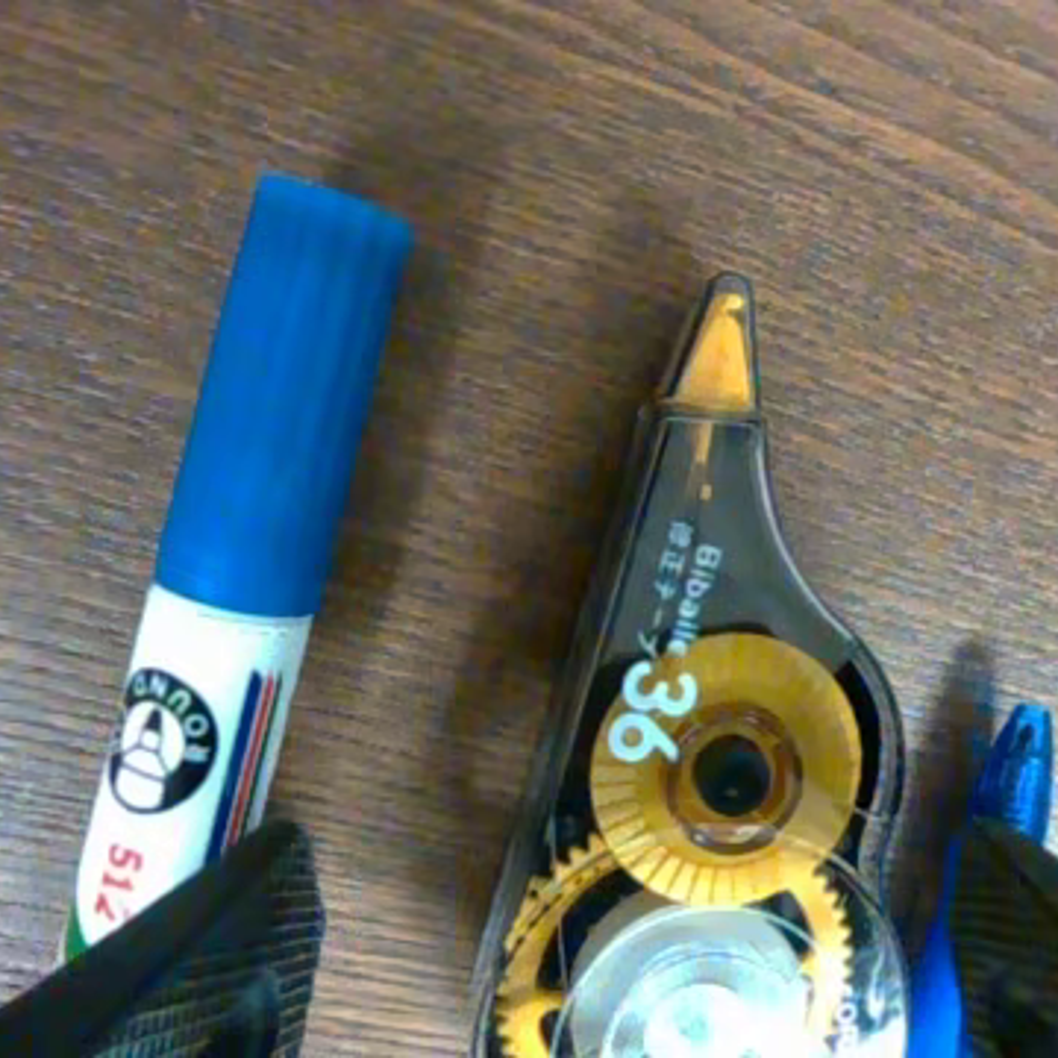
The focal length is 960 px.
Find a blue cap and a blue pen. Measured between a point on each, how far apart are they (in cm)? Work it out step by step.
Blue cap: pixel (274, 436), depth ~ 8.5 cm
Blue pen: pixel (1012, 789), depth ~ 10.9 cm
Gap across the image ~ 8.4 cm
Depth gap = 10.9 - 8.5 = 2.4 cm
Distance = sqrt(gap across the image**2 + depth gap**2) = sqrt(8.4**2 + 2.4**2) = 8.7 cm
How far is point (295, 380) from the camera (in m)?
0.085
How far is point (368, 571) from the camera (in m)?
0.103
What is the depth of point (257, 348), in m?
0.085
